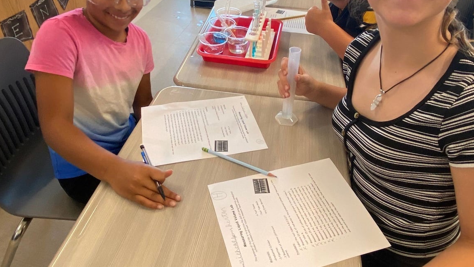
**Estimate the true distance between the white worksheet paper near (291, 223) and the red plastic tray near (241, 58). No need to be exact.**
Approximately 564 mm

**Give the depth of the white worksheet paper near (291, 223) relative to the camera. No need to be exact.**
Approximately 738 mm

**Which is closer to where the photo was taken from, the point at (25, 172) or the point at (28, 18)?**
The point at (25, 172)

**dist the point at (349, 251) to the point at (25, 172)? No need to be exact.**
Approximately 870 mm

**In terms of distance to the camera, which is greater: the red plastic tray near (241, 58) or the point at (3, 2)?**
The point at (3, 2)

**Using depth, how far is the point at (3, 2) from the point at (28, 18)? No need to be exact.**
Approximately 150 mm

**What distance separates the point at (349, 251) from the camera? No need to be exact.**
Approximately 699 mm

